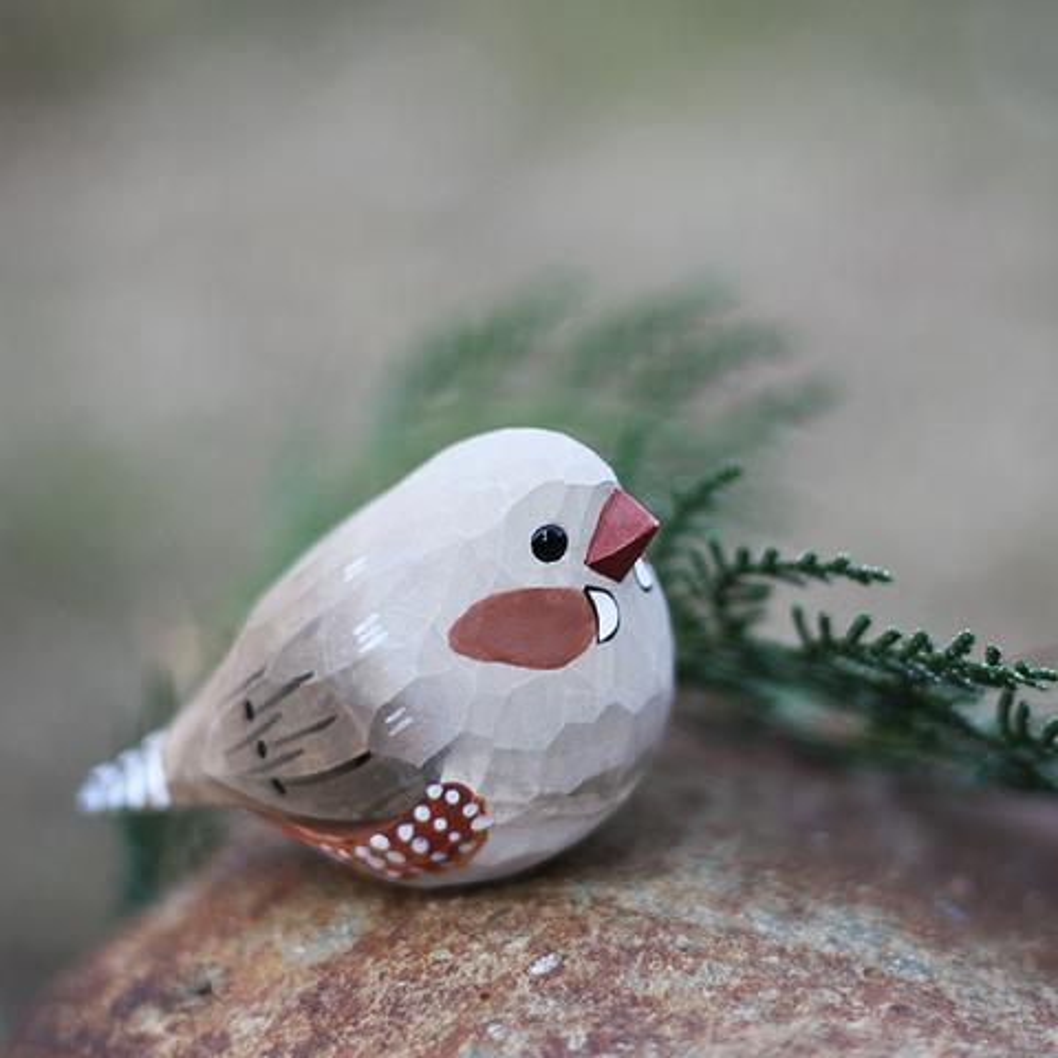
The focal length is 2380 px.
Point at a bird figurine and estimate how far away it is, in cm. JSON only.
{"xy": [439, 673], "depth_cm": 28.8}
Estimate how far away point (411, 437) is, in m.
0.38
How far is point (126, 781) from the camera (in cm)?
33.0
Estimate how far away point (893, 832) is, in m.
0.34
